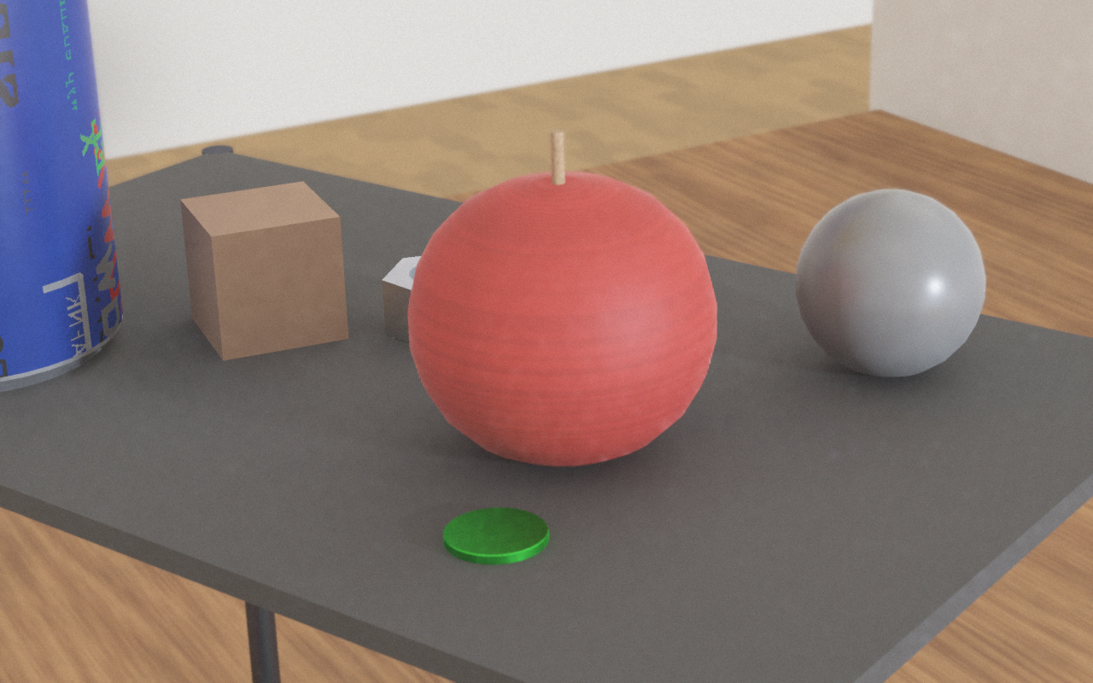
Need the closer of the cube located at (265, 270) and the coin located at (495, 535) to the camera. coin
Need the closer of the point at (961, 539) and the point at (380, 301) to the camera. point at (961, 539)
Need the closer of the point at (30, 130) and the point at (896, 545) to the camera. point at (896, 545)
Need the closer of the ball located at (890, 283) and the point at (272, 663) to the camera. ball located at (890, 283)
